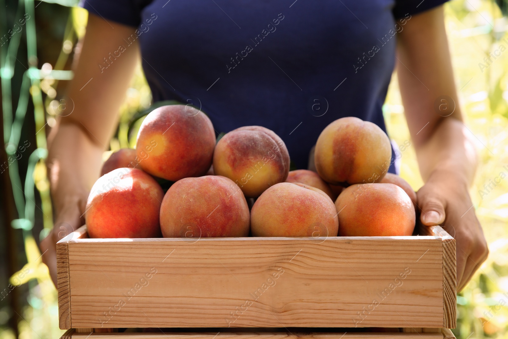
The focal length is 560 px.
Query: Compared with the wooden crate seen at (258, 281), is pixel (228, 163) farther from the camera? Answer yes or no.
Result: Yes.
Query: Compared with pixel (477, 240), is pixel (340, 254) farther from the camera? Answer yes or no.
Result: No.
Query: Depth estimate for the peach seen at (204, 209), please. Answer in inches.
Result: 20.0
Query: Camera distance of pixel (350, 227), in inches?
Result: 20.8
Query: What's the 3D distance the peach seen at (204, 209) to pixel (340, 254), in inches?
Result: 5.0
